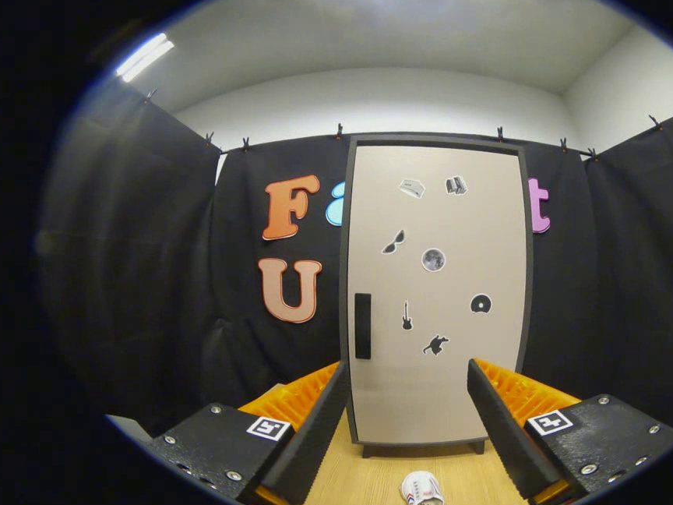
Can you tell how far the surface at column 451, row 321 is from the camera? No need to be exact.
415mm
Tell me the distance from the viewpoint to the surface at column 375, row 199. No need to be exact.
467mm
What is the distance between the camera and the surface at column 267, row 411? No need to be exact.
91mm
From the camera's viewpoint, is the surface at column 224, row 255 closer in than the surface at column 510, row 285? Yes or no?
no
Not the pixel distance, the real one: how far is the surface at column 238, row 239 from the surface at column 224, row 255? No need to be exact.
108mm
